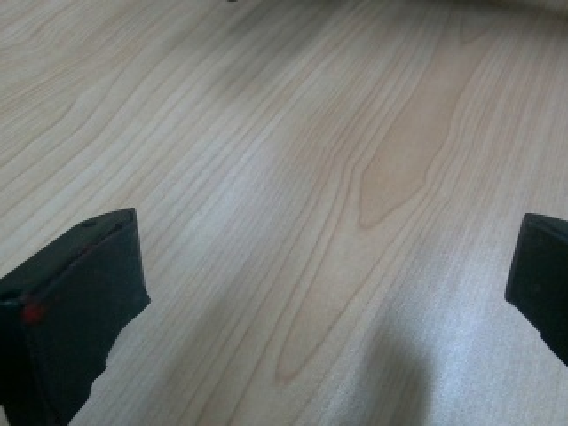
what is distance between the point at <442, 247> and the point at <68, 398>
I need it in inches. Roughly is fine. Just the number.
5
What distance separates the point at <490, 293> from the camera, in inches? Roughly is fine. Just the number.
5
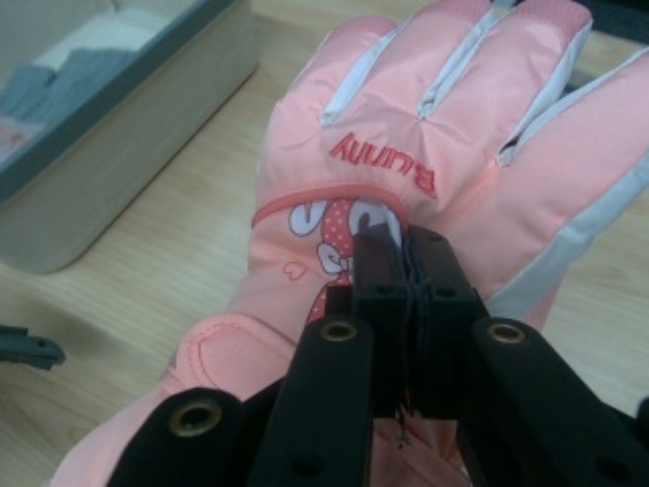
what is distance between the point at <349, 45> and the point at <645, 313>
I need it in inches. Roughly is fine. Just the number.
9
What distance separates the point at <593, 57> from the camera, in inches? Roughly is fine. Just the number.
15
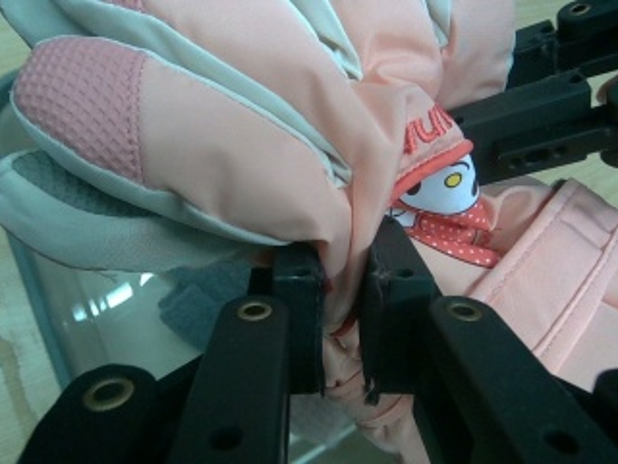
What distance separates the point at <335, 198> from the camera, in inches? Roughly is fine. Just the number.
3
